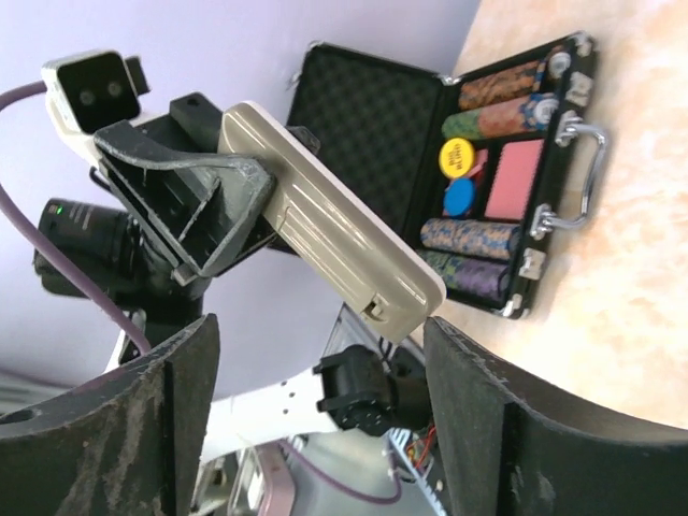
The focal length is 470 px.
<question>I'm trying to figure out how much farther back the remote control @ (329, 226) is than pixel (462, 430). Any idea (centimeters)? Say it as you would aloud.</question>
<answer>Ten centimetres.</answer>
<question>Which is at less depth: pixel (396, 114) or pixel (51, 65)?</question>
<answer>Pixel (51, 65).</answer>
<question>With pixel (298, 210) as zero, what's the depth of pixel (486, 253) (centimeters)? Say it as you would aloud.</question>
<answer>Thirty centimetres.</answer>
<question>Quick one: depth of pixel (70, 142) (centimeters)? Say it as you would aloud.</question>
<answer>Twenty-eight centimetres.</answer>
<question>I'd like the distance from the camera to pixel (43, 249). Answer in centimeters. Say it as you would aloud.</question>
<answer>Twenty-eight centimetres.</answer>
<question>I need the actual distance from pixel (486, 253) to the remote control @ (329, 226), not the on-screen one. Answer in centimeters. Say it as you would aloud.</question>
<answer>Thirty-five centimetres.</answer>
<question>What's the straight distance from pixel (51, 65) over to pixel (43, 249) (centimeters)? Say it as you would aloud.</question>
<answer>Eleven centimetres.</answer>
